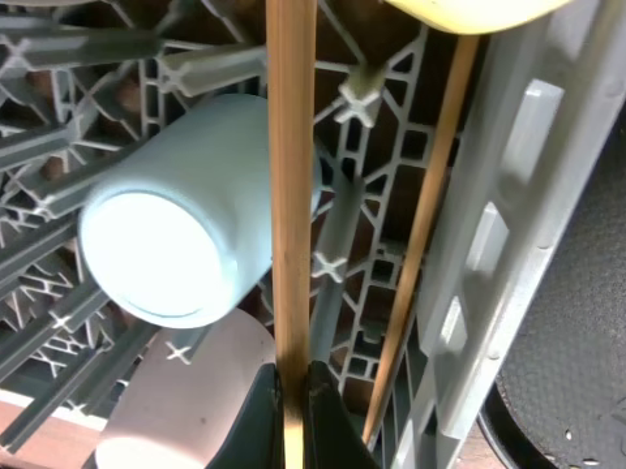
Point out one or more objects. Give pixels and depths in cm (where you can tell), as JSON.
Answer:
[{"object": "light blue cup", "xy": [193, 214], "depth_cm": 11.8}, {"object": "yellow bowl", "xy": [468, 11]}, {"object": "wooden chopstick", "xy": [291, 196], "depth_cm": 7.4}, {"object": "white cup", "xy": [187, 404], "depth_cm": 18.6}]

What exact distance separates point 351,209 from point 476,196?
0.049m

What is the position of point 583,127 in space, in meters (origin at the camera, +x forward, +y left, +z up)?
(0.100, -0.063, 0.025)

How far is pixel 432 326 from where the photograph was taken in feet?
0.605

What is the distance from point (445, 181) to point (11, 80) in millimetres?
225

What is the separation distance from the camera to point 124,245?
127 mm

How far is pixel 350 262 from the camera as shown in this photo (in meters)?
0.230

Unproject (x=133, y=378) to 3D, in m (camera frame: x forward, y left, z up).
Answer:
(0.203, 0.088, -0.070)

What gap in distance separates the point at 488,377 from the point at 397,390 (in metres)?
0.119

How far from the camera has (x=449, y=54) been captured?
177mm

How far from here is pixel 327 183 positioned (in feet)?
0.679

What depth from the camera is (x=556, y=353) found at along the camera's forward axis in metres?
0.240

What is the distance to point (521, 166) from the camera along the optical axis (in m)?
0.130

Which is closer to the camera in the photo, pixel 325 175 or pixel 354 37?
pixel 354 37

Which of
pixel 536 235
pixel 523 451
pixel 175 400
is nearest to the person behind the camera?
pixel 536 235

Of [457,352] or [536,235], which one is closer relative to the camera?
[536,235]

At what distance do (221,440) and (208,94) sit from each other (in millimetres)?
157

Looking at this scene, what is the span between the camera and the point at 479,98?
0.171 meters
